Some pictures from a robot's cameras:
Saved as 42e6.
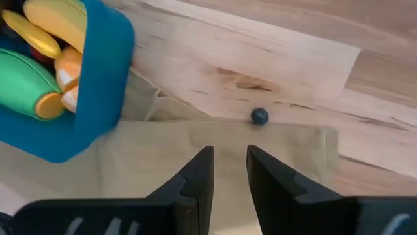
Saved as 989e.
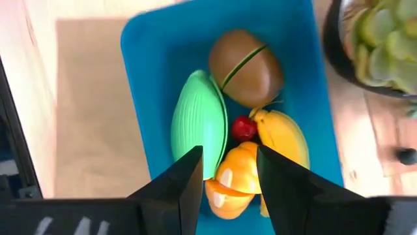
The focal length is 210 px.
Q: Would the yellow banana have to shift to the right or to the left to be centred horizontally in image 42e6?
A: Right
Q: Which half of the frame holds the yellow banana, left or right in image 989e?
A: Right
